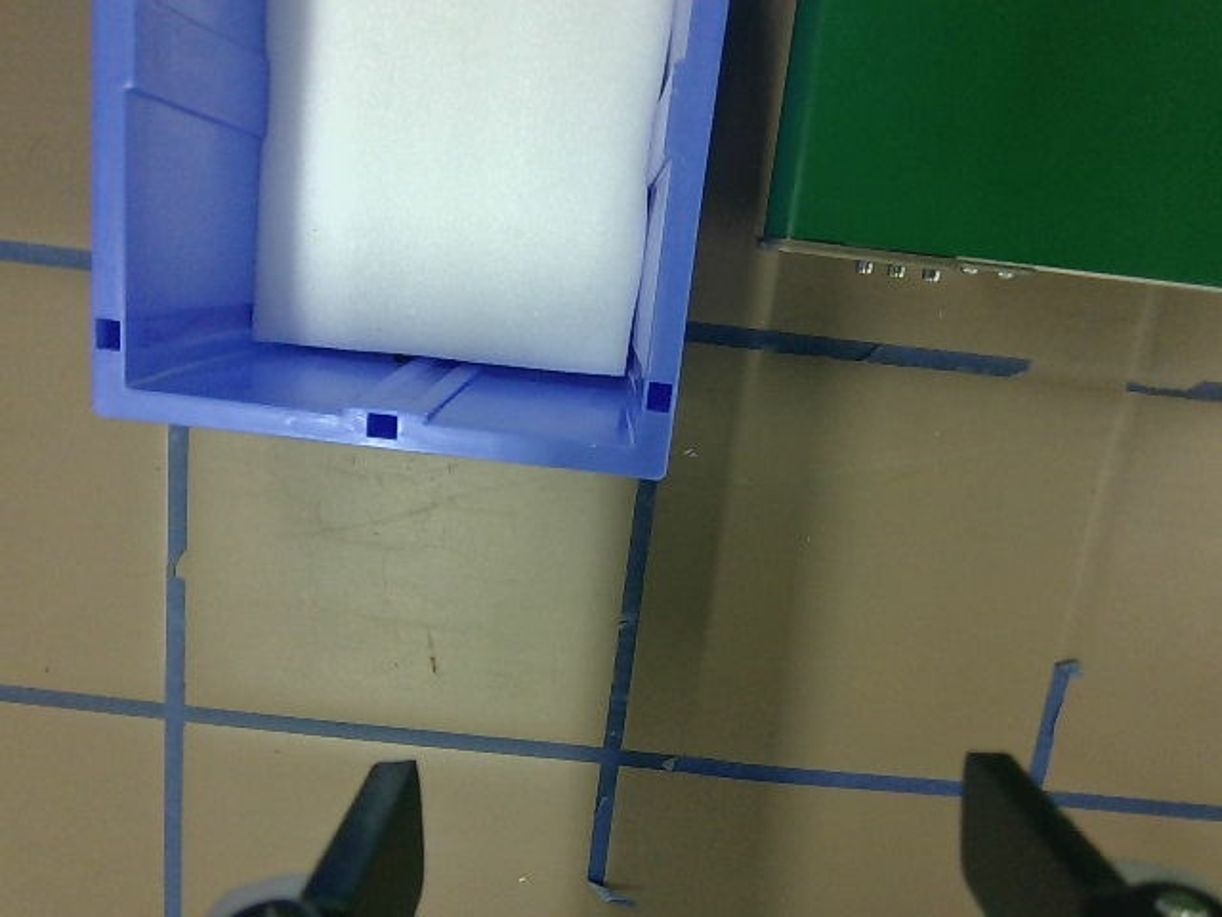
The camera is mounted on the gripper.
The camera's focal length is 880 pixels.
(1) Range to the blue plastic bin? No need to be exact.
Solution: 31 centimetres
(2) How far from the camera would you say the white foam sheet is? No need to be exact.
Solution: 39 centimetres
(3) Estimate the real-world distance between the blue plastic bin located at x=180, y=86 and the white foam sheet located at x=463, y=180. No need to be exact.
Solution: 11 centimetres
